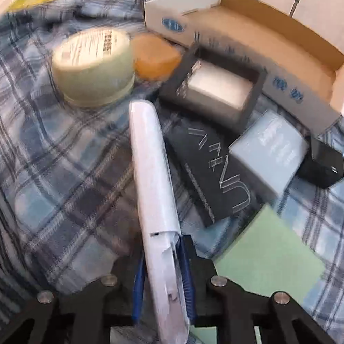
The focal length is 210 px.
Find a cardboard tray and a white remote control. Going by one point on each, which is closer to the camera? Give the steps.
Cardboard tray: pixel (257, 54), depth ≈ 14.4 cm
White remote control: pixel (153, 170), depth ≈ 10.6 cm
Comparison: 10.6 < 14.4
Closer to the camera: white remote control
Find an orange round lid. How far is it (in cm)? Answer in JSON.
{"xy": [156, 56], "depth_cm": 16.3}
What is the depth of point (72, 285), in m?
0.109
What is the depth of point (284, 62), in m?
0.197
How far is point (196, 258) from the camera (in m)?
0.093
